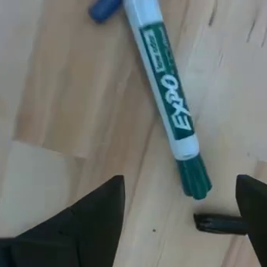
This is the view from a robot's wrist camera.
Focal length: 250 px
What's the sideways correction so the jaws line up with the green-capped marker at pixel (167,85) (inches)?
Left: 0.2 in.
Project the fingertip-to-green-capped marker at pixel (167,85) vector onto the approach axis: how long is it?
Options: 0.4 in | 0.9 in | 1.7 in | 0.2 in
1.7 in
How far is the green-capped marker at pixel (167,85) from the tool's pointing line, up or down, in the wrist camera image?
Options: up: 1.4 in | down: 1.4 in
up: 1.4 in
